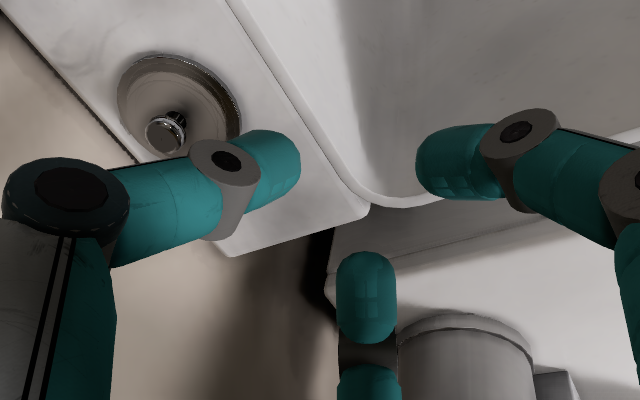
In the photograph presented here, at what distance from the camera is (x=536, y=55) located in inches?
12.25

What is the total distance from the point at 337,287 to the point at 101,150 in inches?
7.38

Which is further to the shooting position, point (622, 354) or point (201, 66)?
point (622, 354)

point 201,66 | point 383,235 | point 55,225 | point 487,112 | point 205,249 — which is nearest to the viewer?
point 55,225

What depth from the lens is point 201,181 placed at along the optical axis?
11.7 centimetres

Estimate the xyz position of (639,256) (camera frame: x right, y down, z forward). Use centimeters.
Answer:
(5.2, 0.9, 8.0)

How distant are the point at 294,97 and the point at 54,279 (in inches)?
7.28

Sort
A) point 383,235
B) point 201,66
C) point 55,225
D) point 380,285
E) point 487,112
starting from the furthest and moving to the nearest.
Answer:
point 383,235 → point 487,112 → point 201,66 → point 380,285 → point 55,225

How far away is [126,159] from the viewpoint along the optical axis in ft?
1.003

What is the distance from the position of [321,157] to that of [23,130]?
15.3 centimetres

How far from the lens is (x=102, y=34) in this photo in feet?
0.797

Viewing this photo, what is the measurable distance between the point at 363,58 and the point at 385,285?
21.2 centimetres

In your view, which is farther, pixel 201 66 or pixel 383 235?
pixel 383 235

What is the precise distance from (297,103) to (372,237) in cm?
16.1

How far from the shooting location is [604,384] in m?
0.381

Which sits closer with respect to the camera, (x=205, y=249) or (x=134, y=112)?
(x=134, y=112)

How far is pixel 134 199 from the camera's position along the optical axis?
0.103 metres

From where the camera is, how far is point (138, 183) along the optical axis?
105mm

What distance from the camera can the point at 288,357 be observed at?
0.394 m

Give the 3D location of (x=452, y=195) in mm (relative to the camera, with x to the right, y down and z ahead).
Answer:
(39, -1, 145)

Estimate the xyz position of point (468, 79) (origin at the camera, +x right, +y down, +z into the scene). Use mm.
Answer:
(100, -81, 332)

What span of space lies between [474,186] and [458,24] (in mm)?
300

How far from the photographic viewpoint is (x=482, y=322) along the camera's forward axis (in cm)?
34.6
